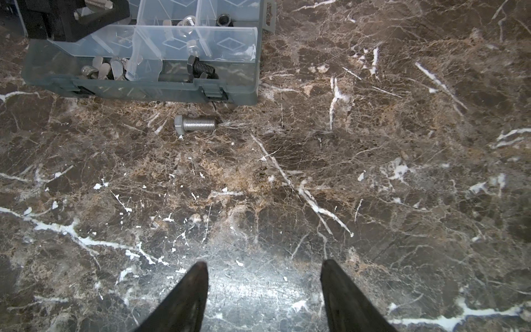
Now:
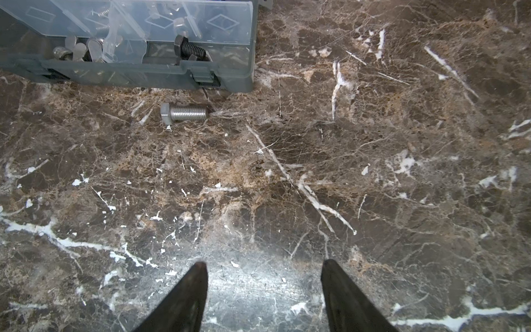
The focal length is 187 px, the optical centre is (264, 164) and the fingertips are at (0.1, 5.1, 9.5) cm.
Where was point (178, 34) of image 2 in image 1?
[190, 55]
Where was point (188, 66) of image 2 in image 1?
[200, 83]
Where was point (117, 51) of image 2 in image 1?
[138, 69]
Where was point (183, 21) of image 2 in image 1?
[195, 43]
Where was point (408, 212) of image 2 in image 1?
[402, 216]
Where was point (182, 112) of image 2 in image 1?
[193, 123]
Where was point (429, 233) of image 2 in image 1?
[423, 236]
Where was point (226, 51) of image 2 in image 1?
[233, 68]
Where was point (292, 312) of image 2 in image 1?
[293, 310]
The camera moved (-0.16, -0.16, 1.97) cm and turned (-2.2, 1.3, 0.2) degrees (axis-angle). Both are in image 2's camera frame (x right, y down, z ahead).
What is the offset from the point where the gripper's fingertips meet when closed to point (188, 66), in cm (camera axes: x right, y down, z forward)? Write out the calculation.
In image 1: (200, 83)
Lens distortion: small
Without the rotation = (200, 83) rotated by (2.2, -1.3, -0.2) degrees = (194, 74)
Shift in y = 74 − 66 = 8 px, too small to triangulate
Depth by eye ≈ 18.9 cm
Right of the camera ≈ -7.7 cm
Down from the camera ≈ -9.3 cm
Offset = (right, down, depth) − fingertips = (-7.7, -9.3, 18.9) − (0.1, 5.1, 9.5) = (-7.8, -14.4, 9.4) cm
Between the fingers? no
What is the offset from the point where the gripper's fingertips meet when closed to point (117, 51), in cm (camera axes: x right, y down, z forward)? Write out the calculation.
In image 1: (138, 69)
Lens distortion: small
Without the rotation = (138, 69) rotated by (2.2, -1.3, -0.2) degrees = (129, 59)
Shift in x = 129 − 117 = 12 px
Pixels from centre = 129 − 264 = -135 px
Depth = (focal length × move right − pixels from centre × move ahead) / shift = (187 × (-0.16) − (-135) × 1.97) / 12 = (-29.92 − (-265.95)) / 12 = 236.03 / 12 = 19.7 cm
Right of the camera ≈ -15.5 cm
Down from the camera ≈ -11.2 cm
Offset = (right, down, depth) − fingertips = (-15.5, -11.2, 19.7) − (0.1, 5.1, 9.5) = (-15.6, -16.3, 10.2) cm
Between the fingers? no
